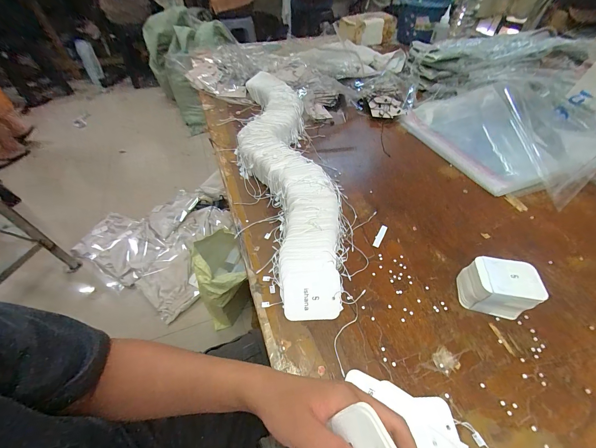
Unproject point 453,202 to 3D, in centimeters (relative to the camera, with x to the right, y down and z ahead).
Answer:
(28.0, -3.9, 46.1)

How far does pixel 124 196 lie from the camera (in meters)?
1.945

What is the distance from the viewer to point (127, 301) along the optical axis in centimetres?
106.6

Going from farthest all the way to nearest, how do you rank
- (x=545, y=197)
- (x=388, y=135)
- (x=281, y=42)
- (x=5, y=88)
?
1. (x=5, y=88)
2. (x=281, y=42)
3. (x=388, y=135)
4. (x=545, y=197)

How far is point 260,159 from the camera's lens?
1.491 feet

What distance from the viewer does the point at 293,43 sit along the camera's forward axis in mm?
936

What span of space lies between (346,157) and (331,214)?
0.704 ft

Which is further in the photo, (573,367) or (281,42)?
(281,42)

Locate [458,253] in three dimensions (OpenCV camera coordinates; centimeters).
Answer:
(24.6, 4.6, 39.3)

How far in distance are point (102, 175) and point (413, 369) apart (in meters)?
2.238

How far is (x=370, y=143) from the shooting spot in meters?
0.564

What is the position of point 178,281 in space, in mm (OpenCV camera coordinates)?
(-506, 241, 1079)

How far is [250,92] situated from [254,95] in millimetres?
33

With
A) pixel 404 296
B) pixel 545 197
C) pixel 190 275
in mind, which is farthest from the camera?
pixel 190 275

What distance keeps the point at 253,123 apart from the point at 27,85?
2.498 metres

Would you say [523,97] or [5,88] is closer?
[523,97]

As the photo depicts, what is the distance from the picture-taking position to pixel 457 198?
1.532ft

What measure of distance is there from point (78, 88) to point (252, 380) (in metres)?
2.729

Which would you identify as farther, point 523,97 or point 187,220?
point 187,220

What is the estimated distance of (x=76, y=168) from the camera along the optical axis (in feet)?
5.806

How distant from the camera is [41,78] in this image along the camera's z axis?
6.388 feet

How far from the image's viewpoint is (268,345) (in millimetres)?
305

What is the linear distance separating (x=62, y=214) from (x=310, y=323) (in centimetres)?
190.7
